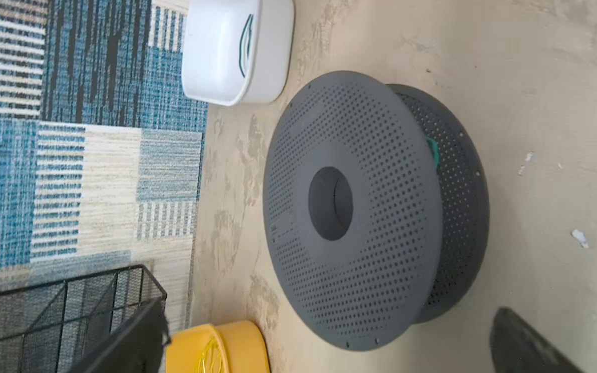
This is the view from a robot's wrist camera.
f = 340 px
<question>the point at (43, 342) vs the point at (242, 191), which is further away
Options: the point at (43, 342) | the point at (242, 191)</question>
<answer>the point at (43, 342)</answer>
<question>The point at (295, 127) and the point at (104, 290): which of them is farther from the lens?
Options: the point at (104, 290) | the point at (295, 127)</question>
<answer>the point at (104, 290)</answer>
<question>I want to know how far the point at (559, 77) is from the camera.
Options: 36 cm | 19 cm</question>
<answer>19 cm</answer>
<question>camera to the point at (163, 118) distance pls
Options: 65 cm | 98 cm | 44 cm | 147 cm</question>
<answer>65 cm</answer>
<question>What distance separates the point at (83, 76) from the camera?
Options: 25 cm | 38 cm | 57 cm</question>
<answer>57 cm</answer>
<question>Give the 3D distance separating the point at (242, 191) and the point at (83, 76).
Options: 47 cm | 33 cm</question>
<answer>33 cm</answer>
